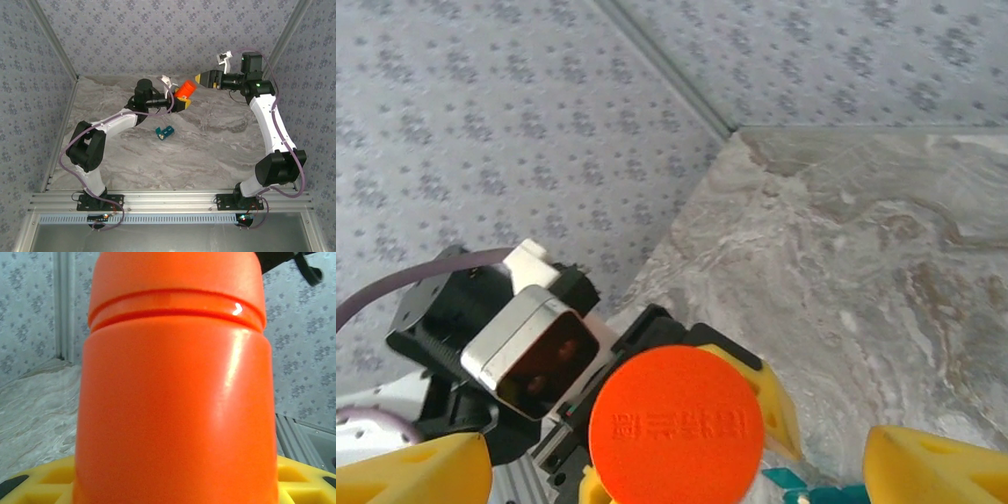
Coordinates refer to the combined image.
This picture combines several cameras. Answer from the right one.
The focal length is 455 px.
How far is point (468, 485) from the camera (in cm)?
8.5
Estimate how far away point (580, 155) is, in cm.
80.3
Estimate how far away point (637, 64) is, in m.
0.807
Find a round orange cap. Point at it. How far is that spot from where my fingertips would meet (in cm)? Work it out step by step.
Where the fingertips would meet: pixel (677, 450), depth ≈ 9.3 cm
Round orange cap: pixel (676, 432), depth ≈ 12.5 cm
Forward = object depth - fingertip depth = 12.5 - 9.3 = 3.2 cm
Right of the fingertips ≈ 0.0 cm
Down from the fingertips ≈ 0.7 cm
Straight-line distance = √(forward² + right² + down²) = √(3.2² + 0.0² + 0.7²) = 3.3 cm
